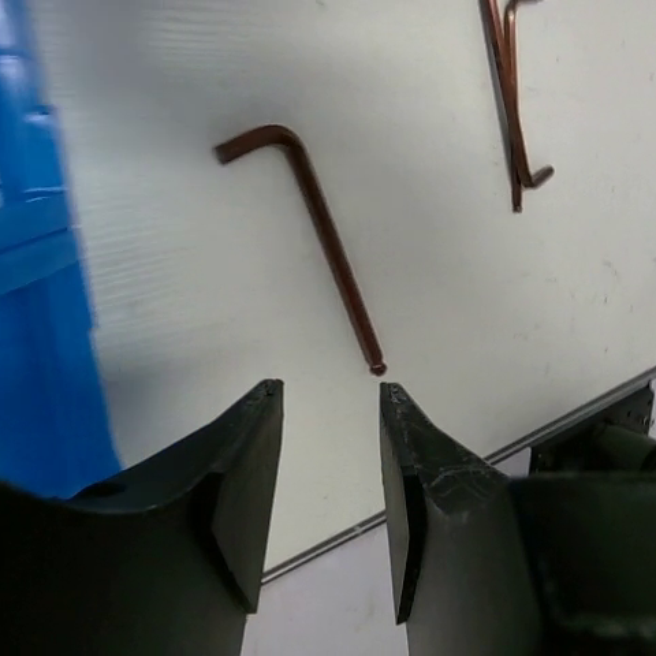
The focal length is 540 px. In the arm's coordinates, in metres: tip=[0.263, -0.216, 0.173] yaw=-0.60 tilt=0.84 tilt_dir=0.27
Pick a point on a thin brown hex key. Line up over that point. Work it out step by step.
Thin brown hex key: pixel (269, 135)
Going straight down, the gripper lands at: (158, 294)
Offset right in the image ≈ 0.062 m
Offset up in the image ≈ 0.079 m
Image right, in the arm's axes = (cos(yaw), sin(yaw)) = (cos(-0.60), sin(-0.60)) = (0.825, -0.565)
Image up, in the arm's axes = (-sin(yaw), cos(yaw)) = (0.565, 0.825)
Move = offset right × image right + offset up × image up = 0.062 × (0.825, -0.565) + 0.079 × (0.565, 0.825) = (0.096, 0.030) m
Target = tip + move = (0.263, -0.216) + (0.096, 0.030) = (0.359, -0.186) m
Distance to move = √(0.096² + 0.030²) = 0.101 m
Lined up already (within 0.02 m)? 0.101 ≥ 0.02, so no
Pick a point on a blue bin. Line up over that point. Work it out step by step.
Blue bin: pixel (14, 413)
Going straight down, the gripper lands at: (158, 294)
Offset right in the image ≈ -0.072 m
Offset up in the image ≈ -0.049 m
Image right, in the arm's axes = (cos(yaw), sin(yaw)) = (cos(-0.60), sin(-0.60)) = (0.825, -0.565)
Image up, in the arm's axes = (-sin(yaw), cos(yaw)) = (0.565, 0.825)
Move = offset right × image right + offset up × image up = -0.072 × (0.825, -0.565) + (-0.049) × (0.565, 0.825) = (-0.087, 0.000) m
Target = tip + move = (0.263, -0.216) + (-0.087, 0.000) = (0.176, -0.216) m
Distance to move = √((-0.087)² + 0.000²) = 0.087 m
Lined up already (within 0.02 m)? 0.087 ≥ 0.02, so no
